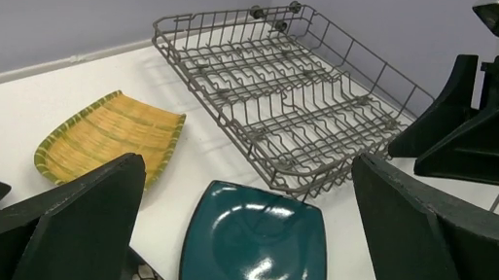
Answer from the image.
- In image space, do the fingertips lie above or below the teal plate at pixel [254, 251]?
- above
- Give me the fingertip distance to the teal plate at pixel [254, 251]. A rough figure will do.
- approx. 369 mm
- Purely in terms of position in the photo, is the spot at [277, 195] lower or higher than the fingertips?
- lower
